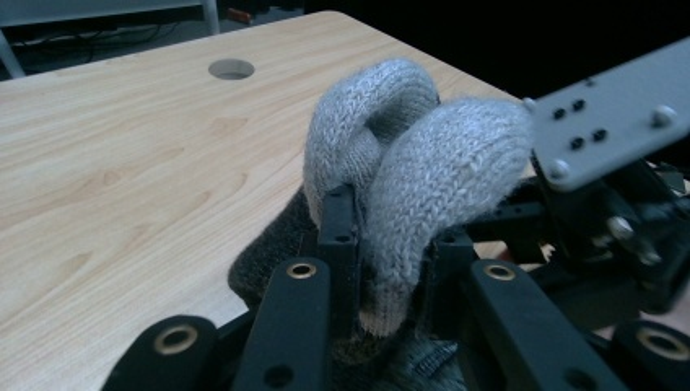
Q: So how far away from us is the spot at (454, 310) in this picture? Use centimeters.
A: 8.2 centimeters.
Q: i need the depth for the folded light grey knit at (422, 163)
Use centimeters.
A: 8.4 centimeters.
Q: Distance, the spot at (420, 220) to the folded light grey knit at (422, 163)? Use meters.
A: 0.014 meters.
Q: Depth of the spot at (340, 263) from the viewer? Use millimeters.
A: 79 millimeters.
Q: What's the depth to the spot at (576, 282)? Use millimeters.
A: 178 millimeters.
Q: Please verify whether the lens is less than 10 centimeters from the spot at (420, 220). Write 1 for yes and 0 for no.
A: 1
